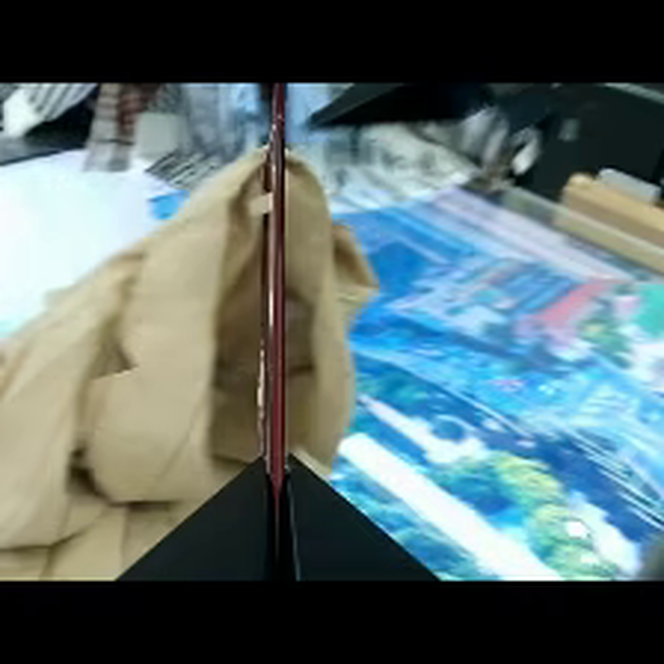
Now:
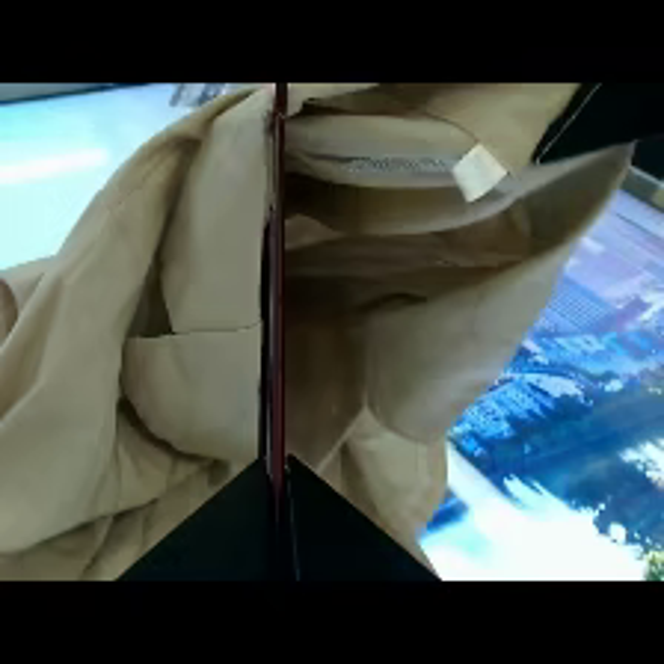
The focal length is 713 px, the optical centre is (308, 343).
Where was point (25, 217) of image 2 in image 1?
out of view
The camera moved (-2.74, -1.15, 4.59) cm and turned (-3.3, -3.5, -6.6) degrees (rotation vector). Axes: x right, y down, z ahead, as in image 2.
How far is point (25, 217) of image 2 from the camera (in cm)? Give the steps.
Same point in image 1: out of view, so can't triangulate
Depth ≈ 62.2 cm
